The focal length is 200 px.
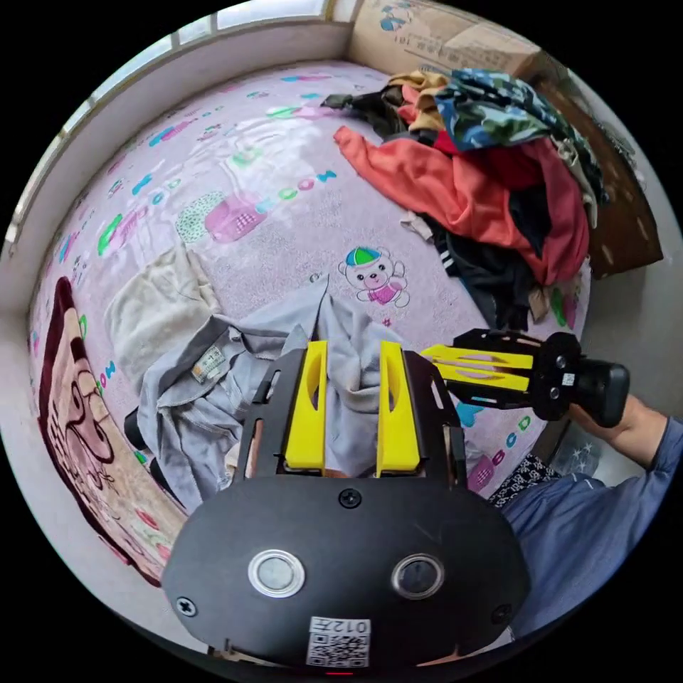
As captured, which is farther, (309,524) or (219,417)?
(219,417)

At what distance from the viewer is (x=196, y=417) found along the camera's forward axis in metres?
0.274

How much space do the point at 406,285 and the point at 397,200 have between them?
0.214 metres

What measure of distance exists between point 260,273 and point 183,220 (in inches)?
10.99

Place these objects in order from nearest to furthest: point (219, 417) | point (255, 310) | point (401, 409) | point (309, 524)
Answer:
point (309, 524) < point (401, 409) < point (219, 417) < point (255, 310)

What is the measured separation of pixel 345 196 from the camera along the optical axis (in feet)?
1.225

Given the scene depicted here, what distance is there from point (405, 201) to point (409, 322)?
0.931 feet

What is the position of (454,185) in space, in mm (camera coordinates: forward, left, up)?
(310, -241, 353)

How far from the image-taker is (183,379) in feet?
0.915

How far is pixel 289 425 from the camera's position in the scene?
74 millimetres

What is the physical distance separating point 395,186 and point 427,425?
1.658ft

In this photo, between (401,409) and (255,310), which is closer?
(401,409)

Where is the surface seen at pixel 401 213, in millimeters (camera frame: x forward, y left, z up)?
(387, -130, 304)

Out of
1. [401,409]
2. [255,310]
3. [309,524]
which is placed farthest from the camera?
[255,310]

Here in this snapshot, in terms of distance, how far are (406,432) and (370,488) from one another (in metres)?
0.028

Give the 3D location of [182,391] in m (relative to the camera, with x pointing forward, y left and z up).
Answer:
(0.272, 0.279, -0.076)

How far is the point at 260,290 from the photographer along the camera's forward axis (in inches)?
13.45

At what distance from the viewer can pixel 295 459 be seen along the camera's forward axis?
0.204 feet

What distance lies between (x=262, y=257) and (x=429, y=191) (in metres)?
0.382

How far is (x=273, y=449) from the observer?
0.065m

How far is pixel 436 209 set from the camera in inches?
13.80

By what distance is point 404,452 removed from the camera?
0.065 metres

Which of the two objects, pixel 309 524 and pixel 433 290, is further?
pixel 433 290
